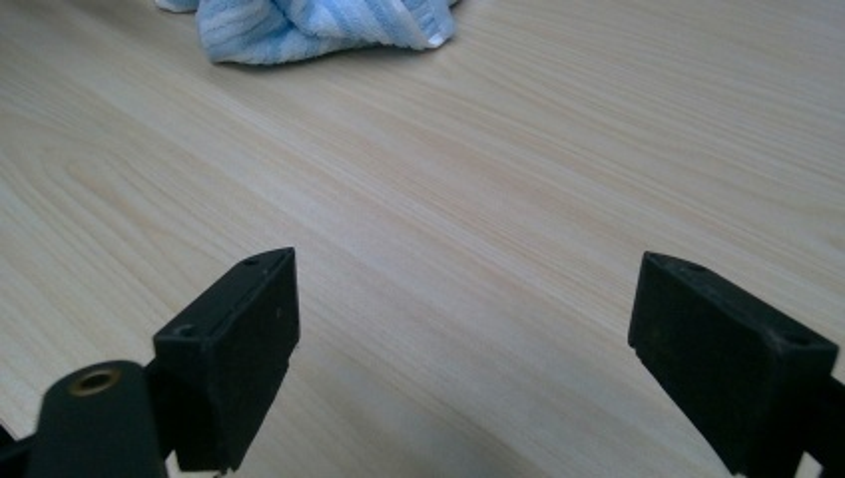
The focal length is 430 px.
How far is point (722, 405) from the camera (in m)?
0.07
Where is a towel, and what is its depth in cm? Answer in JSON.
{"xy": [256, 32], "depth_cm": 22.9}
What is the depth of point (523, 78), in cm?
25.5
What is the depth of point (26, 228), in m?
0.17
